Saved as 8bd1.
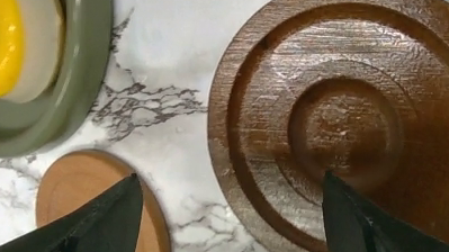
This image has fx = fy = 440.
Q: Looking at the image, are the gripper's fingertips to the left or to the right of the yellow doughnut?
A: Right
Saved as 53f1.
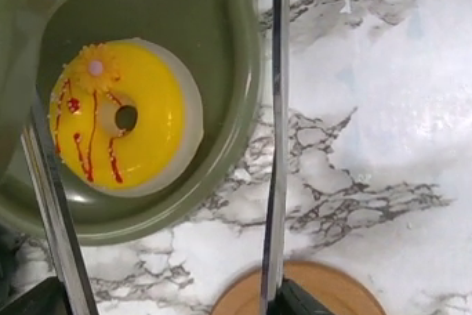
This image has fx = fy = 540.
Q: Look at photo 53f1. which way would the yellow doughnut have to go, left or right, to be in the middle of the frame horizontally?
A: Right
